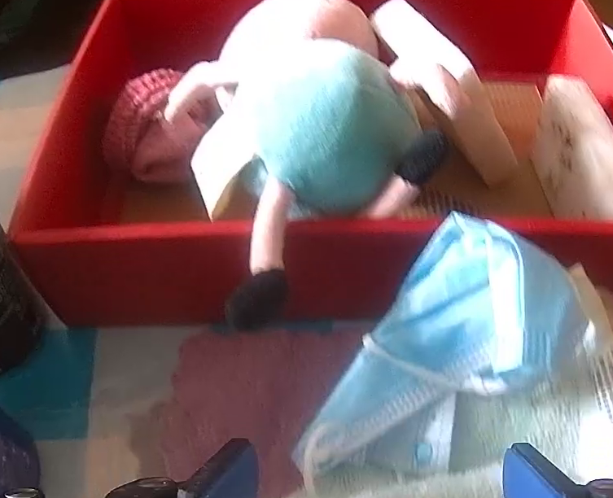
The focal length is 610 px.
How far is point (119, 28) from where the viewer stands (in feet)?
1.056

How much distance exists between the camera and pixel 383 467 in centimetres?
20.2

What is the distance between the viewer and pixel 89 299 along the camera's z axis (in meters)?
0.244

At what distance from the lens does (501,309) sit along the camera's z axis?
17.9 cm

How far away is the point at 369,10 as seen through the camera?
0.324 m

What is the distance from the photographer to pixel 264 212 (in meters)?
0.201

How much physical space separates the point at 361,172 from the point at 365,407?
3.15 inches

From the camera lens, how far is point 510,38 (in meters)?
0.339

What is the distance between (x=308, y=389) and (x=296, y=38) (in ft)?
0.470

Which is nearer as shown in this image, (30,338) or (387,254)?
(387,254)

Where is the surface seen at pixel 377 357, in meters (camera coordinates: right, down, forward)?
(0.024, 0.037, 0.205)

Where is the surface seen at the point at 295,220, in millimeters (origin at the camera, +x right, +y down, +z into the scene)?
(-4, -10, 211)

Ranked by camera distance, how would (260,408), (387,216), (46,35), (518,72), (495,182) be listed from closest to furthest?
(387,216)
(260,408)
(495,182)
(518,72)
(46,35)

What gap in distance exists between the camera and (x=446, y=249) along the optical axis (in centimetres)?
20.6

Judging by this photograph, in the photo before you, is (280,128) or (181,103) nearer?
(280,128)

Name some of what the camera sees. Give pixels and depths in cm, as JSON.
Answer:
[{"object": "blue face mask", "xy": [467, 325], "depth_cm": 19.3}, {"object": "red box", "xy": [352, 270], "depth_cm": 22.9}, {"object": "pig plush", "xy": [321, 123], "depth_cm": 19.7}]

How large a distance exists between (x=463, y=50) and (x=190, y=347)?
234mm

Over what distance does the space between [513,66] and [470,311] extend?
0.224m
